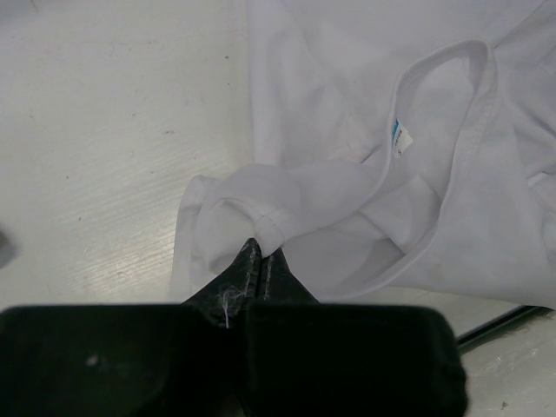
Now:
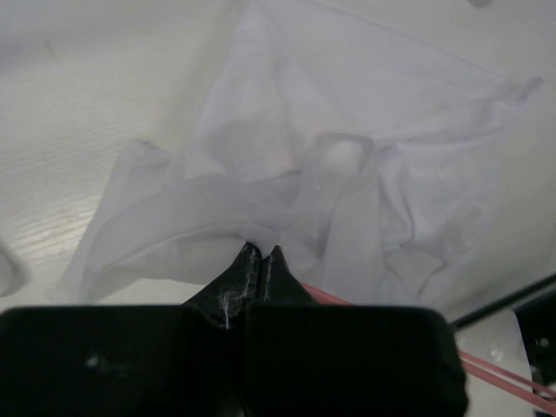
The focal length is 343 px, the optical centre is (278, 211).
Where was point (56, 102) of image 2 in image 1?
[40, 57]
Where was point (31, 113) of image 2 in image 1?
[16, 70]
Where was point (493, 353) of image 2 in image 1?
out of view
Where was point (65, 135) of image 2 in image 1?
[51, 90]
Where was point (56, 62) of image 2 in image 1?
[38, 15]
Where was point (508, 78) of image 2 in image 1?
out of view
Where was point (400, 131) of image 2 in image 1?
[446, 41]
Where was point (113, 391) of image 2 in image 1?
on the gripper
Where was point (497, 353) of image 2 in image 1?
out of view
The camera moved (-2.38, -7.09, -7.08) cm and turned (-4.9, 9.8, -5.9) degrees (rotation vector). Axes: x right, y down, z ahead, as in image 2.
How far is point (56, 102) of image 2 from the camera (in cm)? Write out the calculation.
In image 1: (40, 57)
Lens distortion: small
Corrected for the turn = (40, 57) rotated by (4.9, -9.8, 5.9) degrees = (-52, -40)
Shift in y = -40 - 102 = -142 px
Pixels from centre = -40 - 211 = -251 px
Depth = (focal length * move down - pixels from centre * move ahead) / shift = (343 * (-7.09) - (-251) * (-7.08)) / (-142) = (-2431.87 - 1777.08) / (-142) = -4208.95 / (-142) = 29.6 cm
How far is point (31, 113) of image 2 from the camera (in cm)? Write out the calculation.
In image 1: (16, 70)
Lens distortion: small
Corrected for the turn = (16, 70) rotated by (4.9, -9.8, 5.9) degrees = (-87, -30)
Shift in y = -30 - 113 = -143 px
Pixels from centre = -30 - 211 = -241 px
Depth = (focal length * move down - pixels from centre * move ahead) / shift = (343 * (-7.09) - (-241) * (-7.08)) / (-143) = (-2431.87 - 1706.28) / (-143) = -4138.15 / (-143) = 28.9 cm
